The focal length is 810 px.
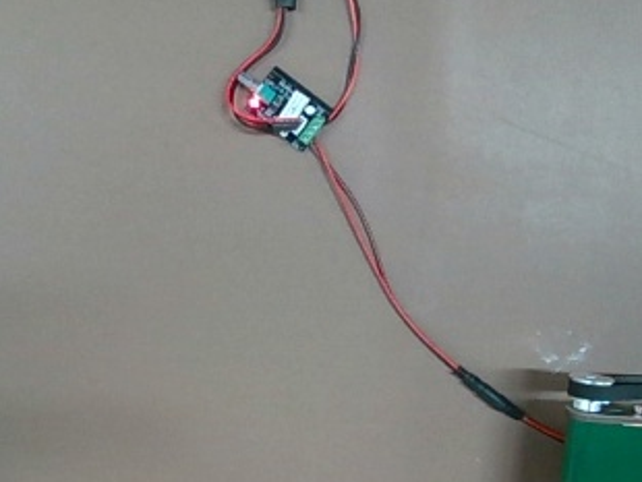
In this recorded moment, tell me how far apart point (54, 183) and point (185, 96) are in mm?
107

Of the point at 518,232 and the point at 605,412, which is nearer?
the point at 605,412

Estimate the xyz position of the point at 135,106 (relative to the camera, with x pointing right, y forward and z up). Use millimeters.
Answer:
(-126, 548, 90)

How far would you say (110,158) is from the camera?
21.58 inches

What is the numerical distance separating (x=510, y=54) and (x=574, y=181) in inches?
3.84

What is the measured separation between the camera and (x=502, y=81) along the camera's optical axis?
1.867 ft

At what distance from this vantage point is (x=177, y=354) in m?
0.560

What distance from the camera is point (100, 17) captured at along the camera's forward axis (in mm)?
542

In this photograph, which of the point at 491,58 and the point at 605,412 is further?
the point at 491,58

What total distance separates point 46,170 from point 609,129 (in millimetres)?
389

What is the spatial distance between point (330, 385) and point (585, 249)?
0.670 ft

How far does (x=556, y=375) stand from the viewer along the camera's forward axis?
0.585 metres

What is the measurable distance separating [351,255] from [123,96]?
0.621 ft

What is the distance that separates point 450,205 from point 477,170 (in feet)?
0.099

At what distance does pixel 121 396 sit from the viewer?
21.97 inches

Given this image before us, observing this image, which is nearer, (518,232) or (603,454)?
(603,454)

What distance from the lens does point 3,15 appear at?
1.760 feet

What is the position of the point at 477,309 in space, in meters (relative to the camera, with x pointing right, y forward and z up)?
(0.110, 0.577, -0.050)

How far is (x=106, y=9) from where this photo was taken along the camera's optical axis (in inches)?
21.36

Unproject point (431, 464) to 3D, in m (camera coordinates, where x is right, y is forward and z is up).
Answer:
(0.081, 0.581, -0.164)

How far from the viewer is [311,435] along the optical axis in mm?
572
